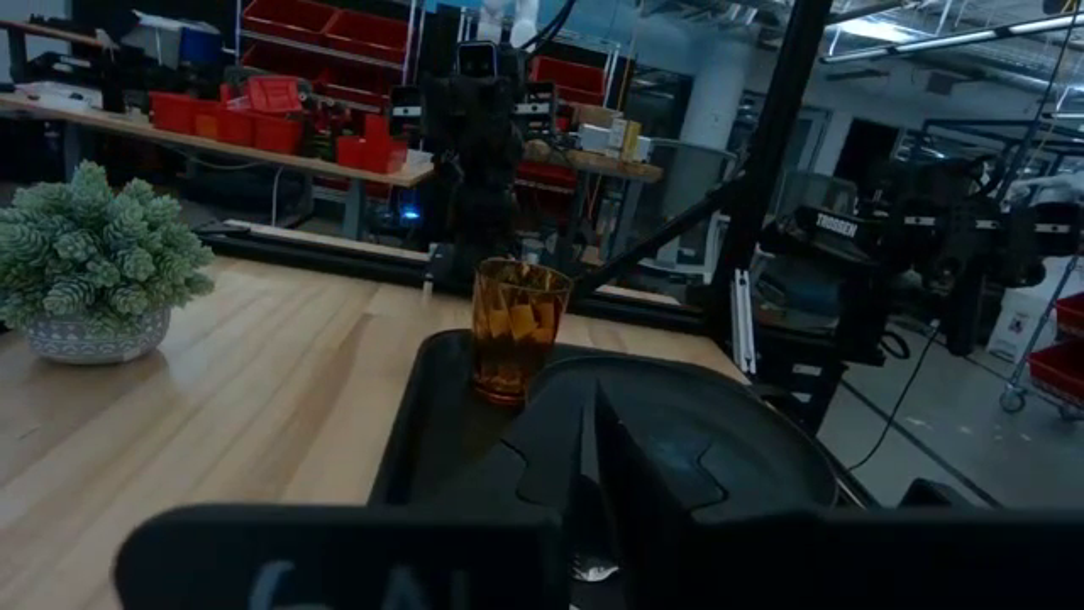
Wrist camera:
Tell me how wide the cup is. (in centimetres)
about 7.3 cm

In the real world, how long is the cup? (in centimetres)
about 13.0 cm

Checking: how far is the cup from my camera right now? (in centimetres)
about 45.3 cm

